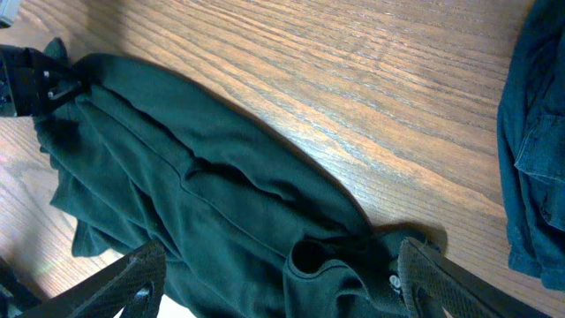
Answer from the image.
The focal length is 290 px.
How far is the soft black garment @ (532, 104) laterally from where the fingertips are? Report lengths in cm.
Right: 17.6 cm
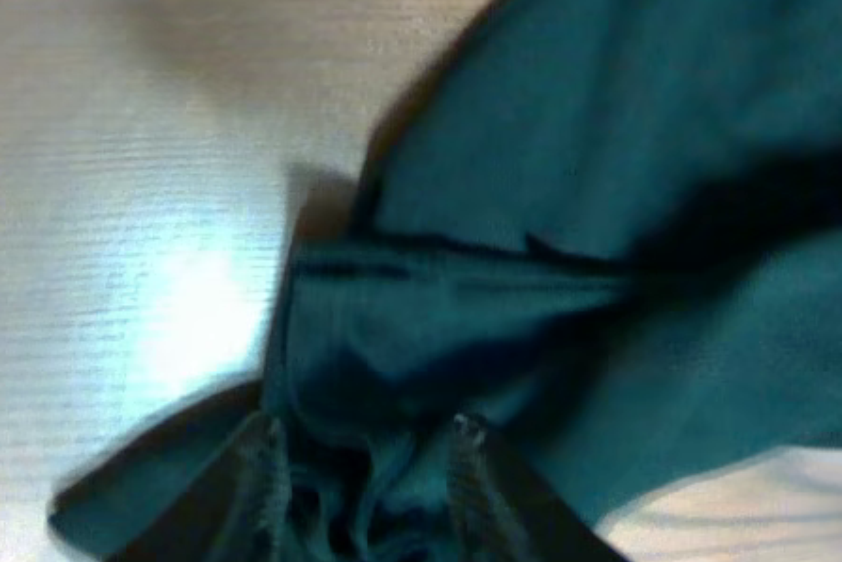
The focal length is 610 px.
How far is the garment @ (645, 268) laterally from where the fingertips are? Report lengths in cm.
Right: 10.0 cm
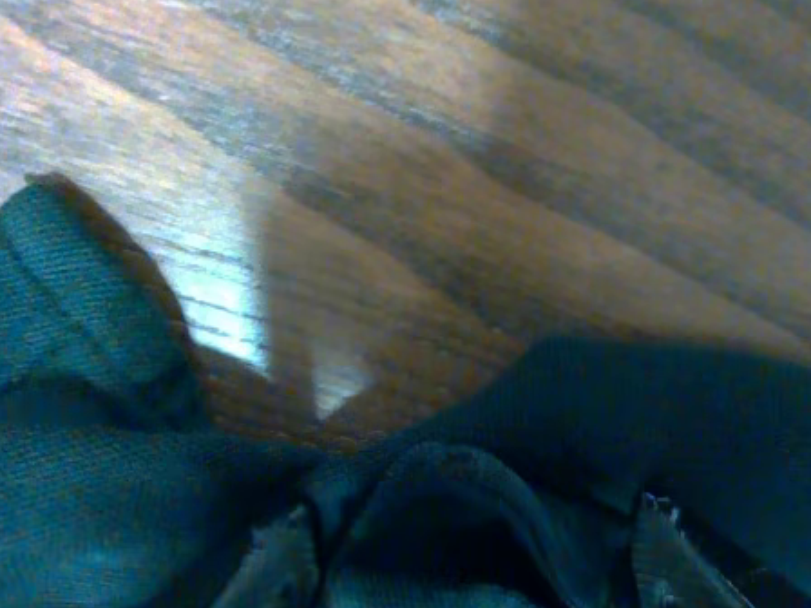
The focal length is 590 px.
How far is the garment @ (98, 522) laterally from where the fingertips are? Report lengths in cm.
Left: 5.3 cm
